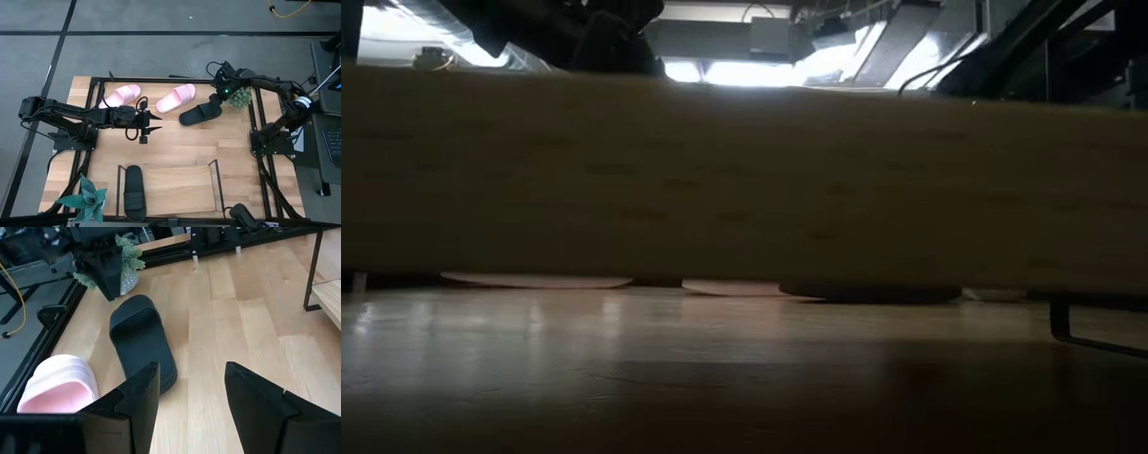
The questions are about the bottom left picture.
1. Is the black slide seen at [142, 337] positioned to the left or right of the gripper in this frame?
left
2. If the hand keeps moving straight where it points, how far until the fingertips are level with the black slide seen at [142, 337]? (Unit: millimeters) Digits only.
255
